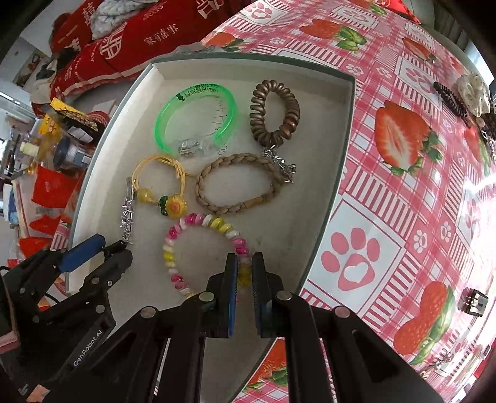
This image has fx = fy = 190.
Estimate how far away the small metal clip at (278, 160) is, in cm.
13.9
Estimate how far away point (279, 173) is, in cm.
13.0
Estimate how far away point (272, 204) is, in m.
0.13
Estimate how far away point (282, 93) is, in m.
0.13
